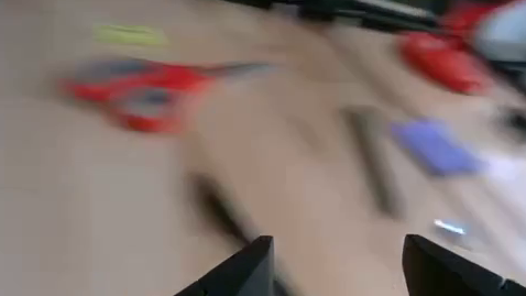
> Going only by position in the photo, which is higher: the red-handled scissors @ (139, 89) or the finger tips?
The red-handled scissors @ (139, 89).
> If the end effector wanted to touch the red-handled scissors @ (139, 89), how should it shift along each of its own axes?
13.0 cm left, 3.4 cm up, 15.9 cm forward.
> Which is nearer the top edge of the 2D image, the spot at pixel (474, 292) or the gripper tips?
The gripper tips.
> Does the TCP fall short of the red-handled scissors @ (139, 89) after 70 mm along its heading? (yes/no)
Yes.
